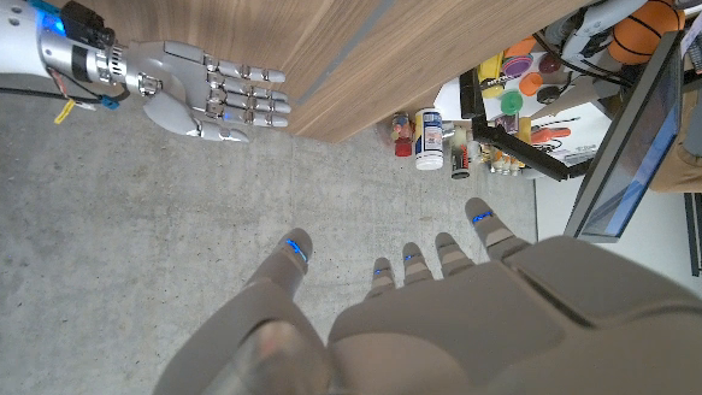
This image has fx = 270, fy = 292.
distance camera to point (x=183, y=316) = 72.5 cm
camera-to-point (x=258, y=64) distance = 59.5 cm
camera range to point (x=644, y=143) = 59.4 cm
sensor-to-point (x=401, y=81) distance = 65.2 cm
camera depth of point (x=282, y=63) = 59.0 cm
Euclidean point (x=402, y=142)–point (x=282, y=63) = 68.9 cm
farther object (point (x=402, y=142) | point (x=340, y=74)) = point (x=402, y=142)
